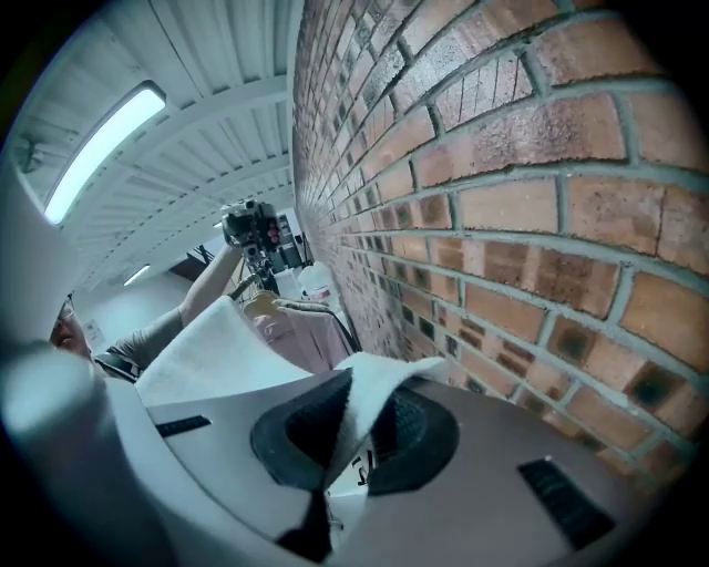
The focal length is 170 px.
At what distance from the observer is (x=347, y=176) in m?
0.45

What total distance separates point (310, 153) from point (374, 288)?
78.3cm

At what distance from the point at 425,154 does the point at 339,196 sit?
0.46 m

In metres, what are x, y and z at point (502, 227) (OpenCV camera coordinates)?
(0.147, -0.062, 0.137)

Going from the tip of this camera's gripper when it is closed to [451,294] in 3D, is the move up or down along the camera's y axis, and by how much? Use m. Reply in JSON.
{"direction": "up", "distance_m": 0.043}

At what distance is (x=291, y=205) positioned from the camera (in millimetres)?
3780

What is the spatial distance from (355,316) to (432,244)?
1064 mm

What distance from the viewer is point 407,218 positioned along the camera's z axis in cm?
28.5

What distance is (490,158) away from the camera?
0.12m

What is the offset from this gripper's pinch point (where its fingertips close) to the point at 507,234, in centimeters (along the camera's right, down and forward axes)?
(15.8, -10.8, 2.7)

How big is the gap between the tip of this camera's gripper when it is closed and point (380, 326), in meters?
0.64

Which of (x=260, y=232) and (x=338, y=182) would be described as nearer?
(x=260, y=232)

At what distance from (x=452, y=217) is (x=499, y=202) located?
0.07m

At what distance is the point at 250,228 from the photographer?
1.033 ft

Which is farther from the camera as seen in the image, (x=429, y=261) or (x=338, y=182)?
(x=338, y=182)

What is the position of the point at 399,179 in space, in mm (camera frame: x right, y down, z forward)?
(69, -187, 257)

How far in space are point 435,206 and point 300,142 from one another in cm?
114.2

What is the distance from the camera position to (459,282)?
8.89 inches

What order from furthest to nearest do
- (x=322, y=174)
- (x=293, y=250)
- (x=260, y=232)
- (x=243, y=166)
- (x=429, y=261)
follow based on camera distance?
1. (x=293, y=250)
2. (x=243, y=166)
3. (x=322, y=174)
4. (x=260, y=232)
5. (x=429, y=261)

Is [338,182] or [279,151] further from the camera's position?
[279,151]

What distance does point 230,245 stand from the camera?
335 millimetres

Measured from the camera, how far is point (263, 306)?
0.49 metres

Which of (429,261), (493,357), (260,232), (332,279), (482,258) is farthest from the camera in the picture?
(332,279)

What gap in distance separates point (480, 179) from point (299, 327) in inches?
21.96

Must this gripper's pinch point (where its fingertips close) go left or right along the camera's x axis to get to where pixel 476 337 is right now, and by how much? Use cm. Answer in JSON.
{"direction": "right", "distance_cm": 18.7}

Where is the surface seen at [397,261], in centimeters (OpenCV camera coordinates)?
(8.7, -6.0, 38.2)

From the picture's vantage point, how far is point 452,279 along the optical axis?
23.7 centimetres
